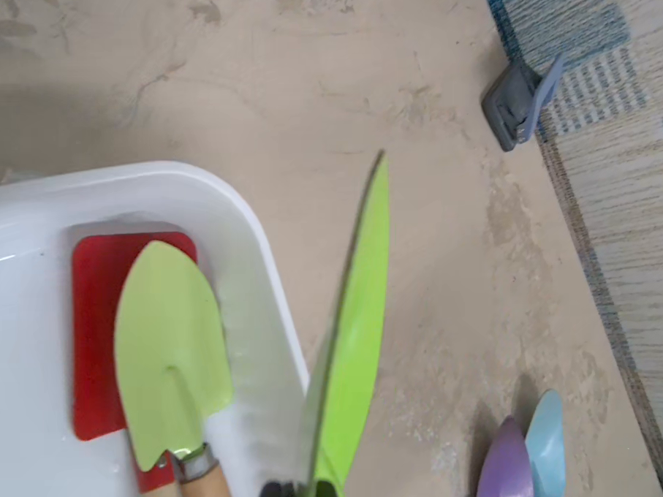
From the camera's viewpoint, the farther of the surface at (540,446) and the surface at (651,373) is the surface at (651,373).
Depth-wise, of the surface at (89,473) and the surface at (205,366), the nearer is the surface at (89,473).
The distance between the lens and the red-bladed shovel @ (97,332) is 23.3 cm.
A string stretched from the red-bladed shovel @ (97,332) to the pale-green shovel @ (171,349) would measure 3.6 cm.
Of the pale-green shovel @ (171,349) and the surface at (422,173), the one in front from the camera's view is the pale-green shovel @ (171,349).
The distance from the camera to the surface at (215,443) comes out to 27.2 cm.
